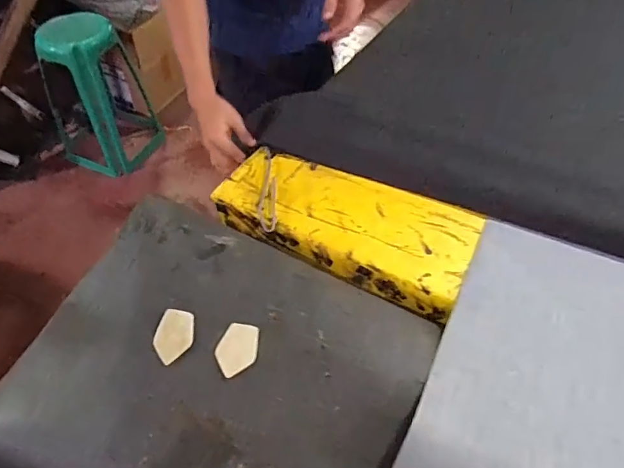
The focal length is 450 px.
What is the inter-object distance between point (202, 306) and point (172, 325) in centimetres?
3.8

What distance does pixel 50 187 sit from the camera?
5.879 feet

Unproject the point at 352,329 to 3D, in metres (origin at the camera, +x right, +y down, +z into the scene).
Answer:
(0.040, 0.097, 0.461)

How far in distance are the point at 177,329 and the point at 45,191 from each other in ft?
5.442

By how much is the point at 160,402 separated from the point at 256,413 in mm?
92

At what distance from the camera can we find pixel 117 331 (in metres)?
0.453

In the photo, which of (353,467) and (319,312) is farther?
(319,312)

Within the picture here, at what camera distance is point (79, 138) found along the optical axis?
190.8cm

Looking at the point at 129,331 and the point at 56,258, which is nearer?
the point at 129,331

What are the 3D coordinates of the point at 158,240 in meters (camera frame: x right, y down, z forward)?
(-0.187, 0.008, 0.535)

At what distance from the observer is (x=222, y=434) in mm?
394

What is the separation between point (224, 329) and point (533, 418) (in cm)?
29.2

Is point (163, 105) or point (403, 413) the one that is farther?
point (163, 105)

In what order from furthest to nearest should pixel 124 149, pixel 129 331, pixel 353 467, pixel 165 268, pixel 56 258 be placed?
pixel 124 149, pixel 56 258, pixel 165 268, pixel 129 331, pixel 353 467

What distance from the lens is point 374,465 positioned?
14.95 inches

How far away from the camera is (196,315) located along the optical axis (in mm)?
465

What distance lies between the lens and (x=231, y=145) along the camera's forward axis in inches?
29.74

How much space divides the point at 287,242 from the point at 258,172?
0.410 feet

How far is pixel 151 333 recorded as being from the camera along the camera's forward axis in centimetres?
45.0

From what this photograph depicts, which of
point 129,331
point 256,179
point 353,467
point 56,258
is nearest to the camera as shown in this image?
point 353,467

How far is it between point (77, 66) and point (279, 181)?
4.260ft

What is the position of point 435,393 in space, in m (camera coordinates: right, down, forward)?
(0.106, 0.139, 0.403)

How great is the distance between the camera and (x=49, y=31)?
1.553 meters
